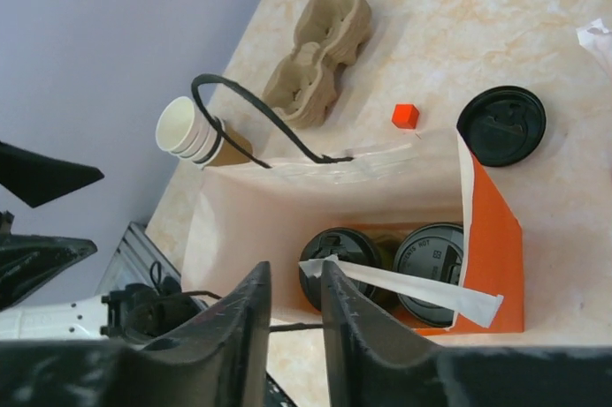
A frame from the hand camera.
Sideways distance, fingertips to the black lid at column 503, row 116 (millimeters)? No need to be exact. Digits only. Count right as positive. -> +230
The small orange scrap at column 407, row 112: how far in front of the fingers, along the direction the hand points (millimeters)? No need to be exact. Digits only. -> 344
How far does the TCP still need to travel forward to reach the level of the black lid at column 503, row 116 (millimeters)? No need to be exact. Digits only. -> 286
Where's the small orange scrap at column 407, row 112 relative to the claw, left or right? -> right
